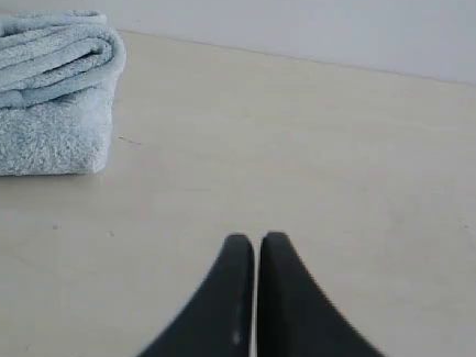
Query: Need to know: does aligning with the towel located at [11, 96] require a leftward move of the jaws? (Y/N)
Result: Y
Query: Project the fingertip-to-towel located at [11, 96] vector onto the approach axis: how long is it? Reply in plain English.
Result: Looking down the gripper's axis, the fingertips are behind the towel located at [11, 96] by 0.282m.
